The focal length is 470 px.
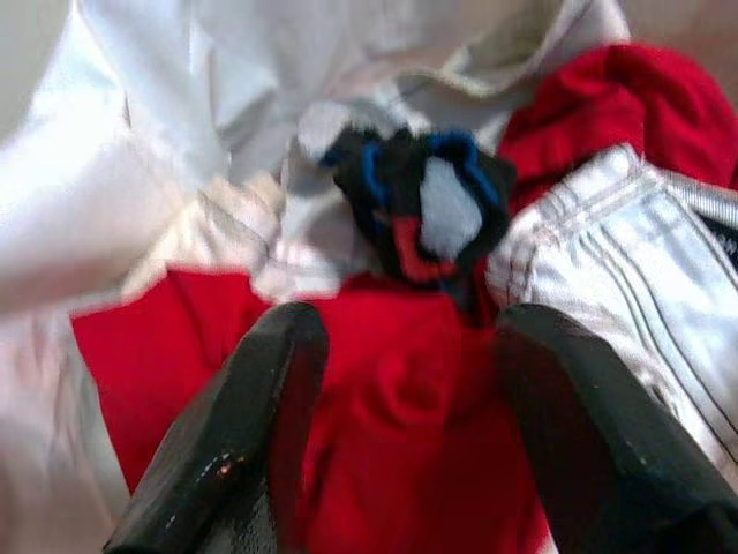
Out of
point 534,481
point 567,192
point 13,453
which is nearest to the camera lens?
point 534,481

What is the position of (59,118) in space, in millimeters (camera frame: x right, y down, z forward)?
(-112, -58, 165)

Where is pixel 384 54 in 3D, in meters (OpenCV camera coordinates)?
(0.006, -0.118, 0.244)

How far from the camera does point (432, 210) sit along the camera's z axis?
0.172 m

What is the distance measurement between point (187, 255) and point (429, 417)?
0.123m

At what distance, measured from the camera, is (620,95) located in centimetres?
17.7

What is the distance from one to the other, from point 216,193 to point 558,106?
0.489 ft

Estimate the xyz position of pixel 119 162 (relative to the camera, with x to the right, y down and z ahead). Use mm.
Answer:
(-95, -44, 173)

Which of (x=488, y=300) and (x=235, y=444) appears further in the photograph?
(x=488, y=300)

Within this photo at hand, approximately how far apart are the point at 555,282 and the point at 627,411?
9.5cm

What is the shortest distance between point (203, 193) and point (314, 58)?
9.3 centimetres

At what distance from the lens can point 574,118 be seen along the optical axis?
0.602 feet

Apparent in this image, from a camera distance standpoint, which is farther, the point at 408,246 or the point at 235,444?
the point at 408,246

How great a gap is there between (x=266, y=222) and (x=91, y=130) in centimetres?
7.1

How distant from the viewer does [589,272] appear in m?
0.152

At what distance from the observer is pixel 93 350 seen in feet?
0.463

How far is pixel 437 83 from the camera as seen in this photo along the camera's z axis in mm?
228

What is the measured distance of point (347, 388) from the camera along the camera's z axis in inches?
4.66

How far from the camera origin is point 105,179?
0.166 metres

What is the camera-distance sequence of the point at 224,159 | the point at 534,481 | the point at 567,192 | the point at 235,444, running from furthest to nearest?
the point at 224,159 > the point at 567,192 > the point at 534,481 > the point at 235,444

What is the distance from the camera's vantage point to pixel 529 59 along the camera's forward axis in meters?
0.197

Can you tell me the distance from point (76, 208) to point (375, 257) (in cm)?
11.3
